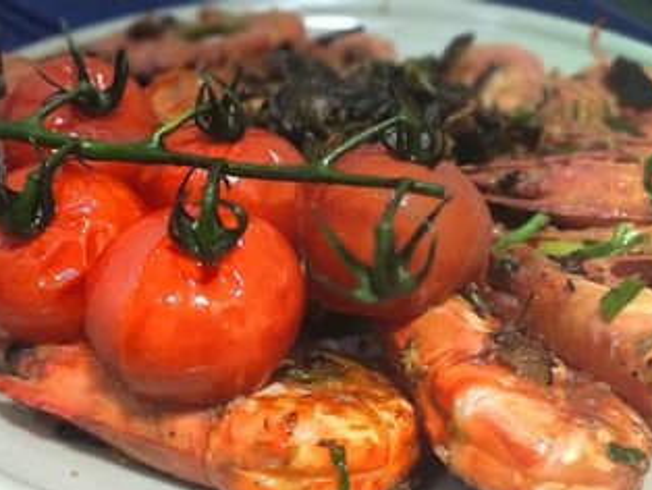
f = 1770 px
measured depth of the cooked shrimp located at [241, 437]: 27.9cm.
measured distance the cooked shrimp located at [241, 437] to the cherry tomato located at [194, 312]: 2.2cm.
the vine stem located at [156, 150]–point [343, 447] distance: 5.7cm.
